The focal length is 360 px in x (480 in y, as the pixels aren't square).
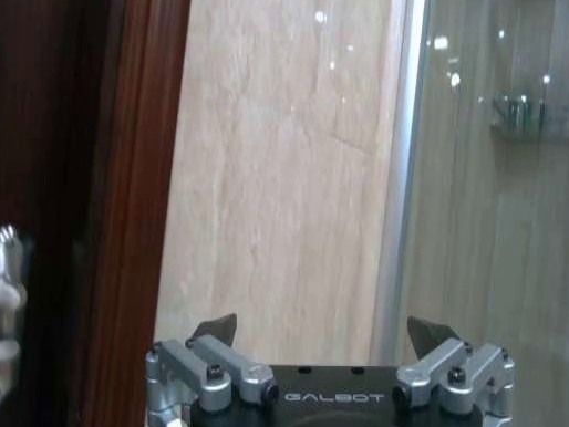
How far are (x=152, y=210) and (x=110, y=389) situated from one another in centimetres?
14.8

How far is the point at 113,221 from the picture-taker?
38.4 cm

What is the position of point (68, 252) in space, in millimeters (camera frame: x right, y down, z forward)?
(-243, 33, 416)

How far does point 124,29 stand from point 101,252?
0.578ft

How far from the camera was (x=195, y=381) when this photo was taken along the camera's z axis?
130 mm

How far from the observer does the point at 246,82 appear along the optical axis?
0.50 metres

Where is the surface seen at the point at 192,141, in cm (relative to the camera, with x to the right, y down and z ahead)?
(-11.5, -6.8, 45.0)

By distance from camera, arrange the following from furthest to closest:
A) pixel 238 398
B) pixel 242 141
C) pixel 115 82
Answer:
pixel 242 141, pixel 115 82, pixel 238 398

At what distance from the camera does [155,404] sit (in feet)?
0.51

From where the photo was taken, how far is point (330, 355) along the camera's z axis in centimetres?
65.4

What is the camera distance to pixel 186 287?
45.8 cm

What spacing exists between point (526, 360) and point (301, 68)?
1.730 feet

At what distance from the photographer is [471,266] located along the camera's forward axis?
2.184 ft

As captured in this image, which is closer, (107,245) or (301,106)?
(107,245)

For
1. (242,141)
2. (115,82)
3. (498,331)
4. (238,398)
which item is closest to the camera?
(238,398)

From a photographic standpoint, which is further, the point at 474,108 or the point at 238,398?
the point at 474,108

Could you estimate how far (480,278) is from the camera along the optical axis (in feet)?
2.14

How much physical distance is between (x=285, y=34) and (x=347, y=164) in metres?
0.21

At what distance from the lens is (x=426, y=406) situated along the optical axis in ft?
0.40

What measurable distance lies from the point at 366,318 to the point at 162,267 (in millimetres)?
439

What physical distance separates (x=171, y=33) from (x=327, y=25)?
0.951 feet

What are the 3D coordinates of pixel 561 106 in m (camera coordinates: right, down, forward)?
(0.473, -0.137, 0.584)

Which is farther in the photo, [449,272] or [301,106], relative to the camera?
[449,272]
